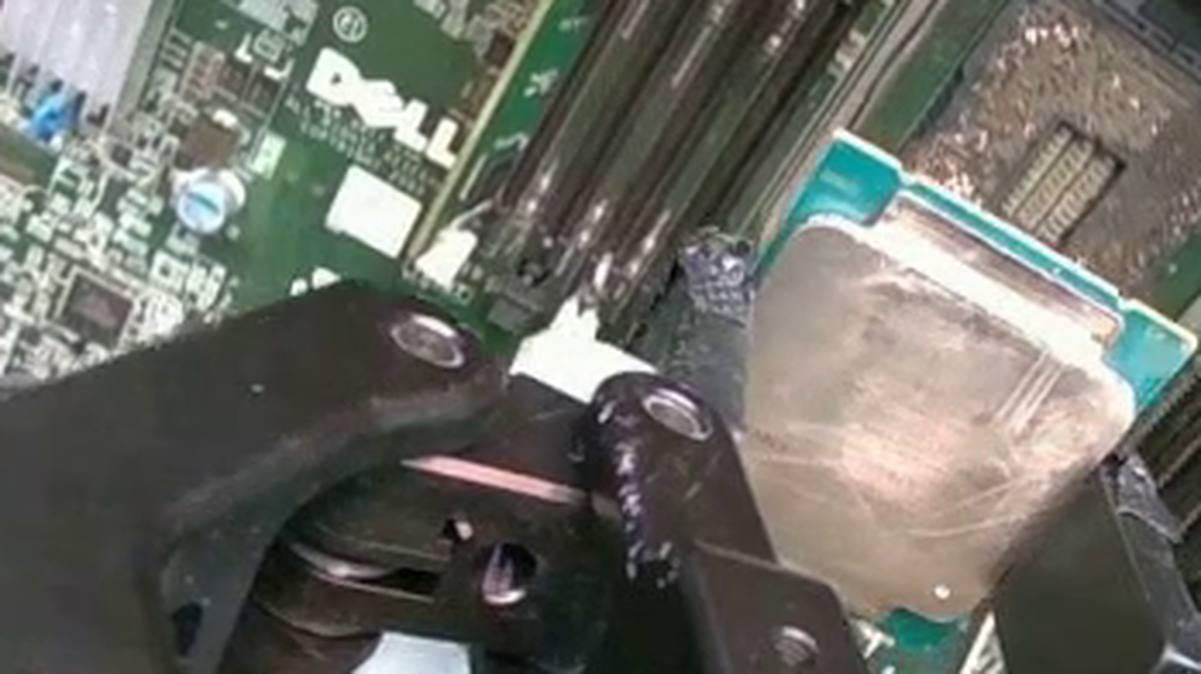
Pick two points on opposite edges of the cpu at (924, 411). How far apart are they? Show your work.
True size ≈ 4.0 cm
Edges: (751, 307), (1057, 492)
Apparent size = √((1057 - 751)² + (492 - 307)²) = 358 px
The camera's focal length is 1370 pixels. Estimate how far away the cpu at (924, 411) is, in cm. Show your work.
Depth = focal length · true size / apparent size = 1370 · 4.0 / 358 = 15.3 cm
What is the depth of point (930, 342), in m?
0.140
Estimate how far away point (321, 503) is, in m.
0.097
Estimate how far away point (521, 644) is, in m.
0.108
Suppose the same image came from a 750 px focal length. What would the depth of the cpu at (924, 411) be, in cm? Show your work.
Depth = focal length · true size / apparent size = 750 · 4.0 / 358 = 8.4 cm
